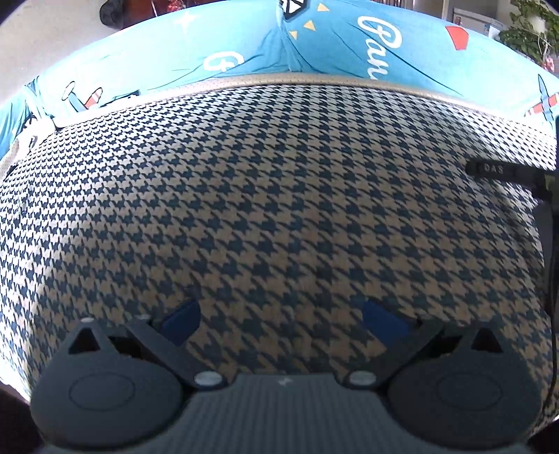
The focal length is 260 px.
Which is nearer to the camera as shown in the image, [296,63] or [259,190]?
[259,190]

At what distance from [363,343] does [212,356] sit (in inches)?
3.92

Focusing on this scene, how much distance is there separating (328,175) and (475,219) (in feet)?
0.53

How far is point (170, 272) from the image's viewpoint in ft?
0.64

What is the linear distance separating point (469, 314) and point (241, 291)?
6.92 inches

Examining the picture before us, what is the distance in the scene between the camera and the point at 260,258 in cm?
19.9

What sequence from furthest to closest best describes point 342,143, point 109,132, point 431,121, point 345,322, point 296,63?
point 296,63 > point 109,132 > point 431,121 > point 342,143 > point 345,322

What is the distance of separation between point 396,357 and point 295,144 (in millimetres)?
260

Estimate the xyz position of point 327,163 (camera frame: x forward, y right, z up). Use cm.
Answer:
(26.3, 4.4, 8.1)

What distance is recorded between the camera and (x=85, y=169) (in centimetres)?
29.6

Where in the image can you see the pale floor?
[41,37]

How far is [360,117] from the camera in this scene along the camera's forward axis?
315 mm

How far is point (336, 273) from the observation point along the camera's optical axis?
0.19 m

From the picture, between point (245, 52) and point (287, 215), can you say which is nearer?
point (287, 215)

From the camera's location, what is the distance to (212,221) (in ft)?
0.74

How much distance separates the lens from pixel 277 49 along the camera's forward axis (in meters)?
0.37

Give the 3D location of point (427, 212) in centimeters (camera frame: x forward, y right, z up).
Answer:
(22.2, 13.6, 2.7)

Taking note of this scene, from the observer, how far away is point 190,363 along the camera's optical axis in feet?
0.22
